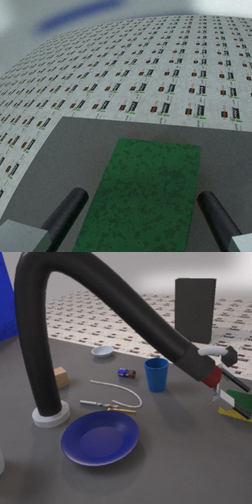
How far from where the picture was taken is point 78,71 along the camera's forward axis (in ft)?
7.739

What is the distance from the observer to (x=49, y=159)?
199 mm

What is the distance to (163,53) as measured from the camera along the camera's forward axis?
2.135 meters

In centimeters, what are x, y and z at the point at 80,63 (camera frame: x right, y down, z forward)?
(-67.5, -90.5, 254.4)

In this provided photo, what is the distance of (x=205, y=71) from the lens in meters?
1.662

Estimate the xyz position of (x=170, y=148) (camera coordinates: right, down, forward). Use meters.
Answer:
(0.033, 0.017, 0.135)

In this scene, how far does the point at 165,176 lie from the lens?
120 millimetres

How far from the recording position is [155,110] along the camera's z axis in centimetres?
143.6

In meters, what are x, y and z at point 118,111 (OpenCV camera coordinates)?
(-0.063, -0.117, 1.533)

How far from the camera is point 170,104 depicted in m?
1.444

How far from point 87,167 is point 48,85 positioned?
242.2cm

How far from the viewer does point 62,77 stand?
235.0 cm

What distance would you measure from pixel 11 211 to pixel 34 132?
167.8 centimetres

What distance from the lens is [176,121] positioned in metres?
1.299

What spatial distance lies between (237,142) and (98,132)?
14.9cm
